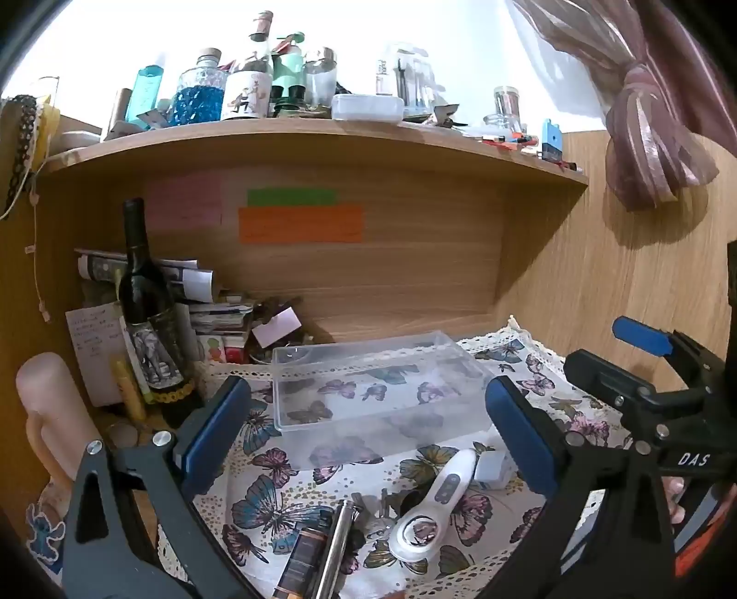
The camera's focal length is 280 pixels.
Operator: Estimate depth: the spot at 240,83. Measure in cm. Return JSON.
Robot: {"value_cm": 20.3}
Operator: Okay, the spot at 307,319 versus the spot at 242,72: which one's closer to the camera? Return JSON.
Robot: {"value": "spot at 242,72"}
Operator: Report the depth value at the spot at 351,60. Measure in cm. Return JSON.
Robot: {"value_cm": 38.8}
Operator: Estimate how far from the lens the spot at 592,157 is. Measure in cm. Return JSON.
Robot: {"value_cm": 30.6}
Operator: Distance from camera: which is greater, the spot at 324,59 or the spot at 589,230? Return JSON.
Robot: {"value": "spot at 589,230"}
